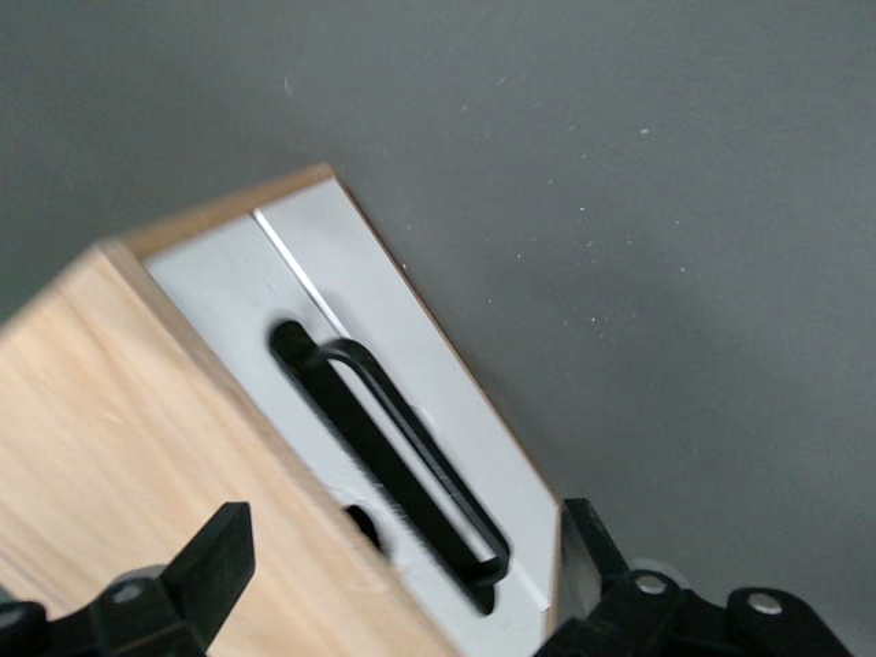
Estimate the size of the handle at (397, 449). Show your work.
Physical size ≈ 18.1 cm
Opposite edges: (294, 321), (501, 578)
Size in the image = sqrt((501 - 294)^2 + (578 - 321)^2) = 330 px
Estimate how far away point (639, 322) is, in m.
0.38
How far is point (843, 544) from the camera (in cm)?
41.5
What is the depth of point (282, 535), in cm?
24.3
